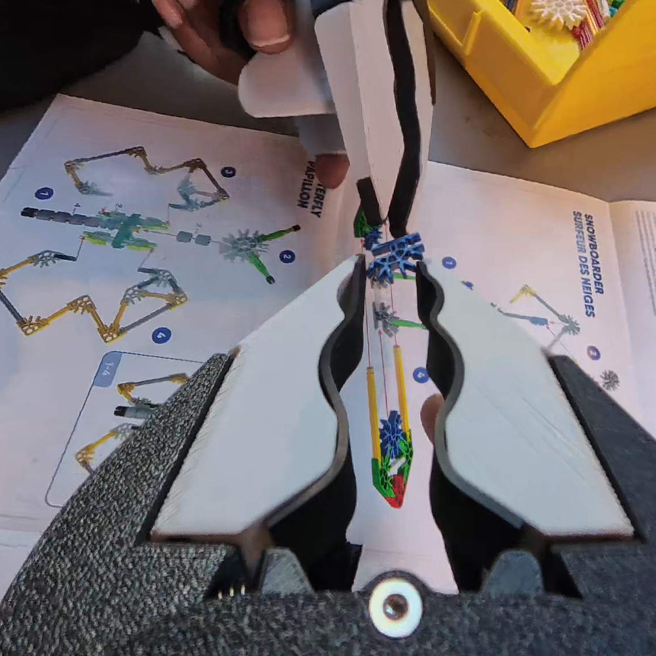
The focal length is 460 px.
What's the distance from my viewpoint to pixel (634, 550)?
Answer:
Looks like 57 millimeters.
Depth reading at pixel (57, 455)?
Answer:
It's about 174 millimeters away.
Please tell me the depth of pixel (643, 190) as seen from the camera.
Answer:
Somewhere near 237 millimeters.
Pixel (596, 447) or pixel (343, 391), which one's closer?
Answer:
Pixel (596, 447) is the nearer one.
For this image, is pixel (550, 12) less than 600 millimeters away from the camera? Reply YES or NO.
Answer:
YES
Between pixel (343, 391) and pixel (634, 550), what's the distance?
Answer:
Just about 131 millimeters.
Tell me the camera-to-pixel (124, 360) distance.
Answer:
That's 189 millimeters.
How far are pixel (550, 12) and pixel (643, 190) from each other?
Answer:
Close to 147 millimeters.
